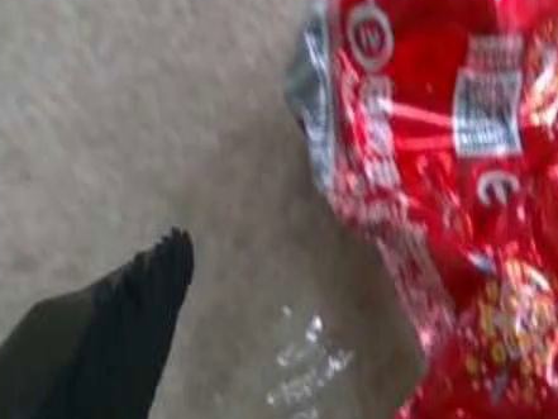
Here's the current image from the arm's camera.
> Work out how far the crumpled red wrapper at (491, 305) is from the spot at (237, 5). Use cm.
about 8.4 centimeters
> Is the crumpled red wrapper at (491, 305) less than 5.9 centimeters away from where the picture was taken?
nope
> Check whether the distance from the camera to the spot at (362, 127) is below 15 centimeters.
yep
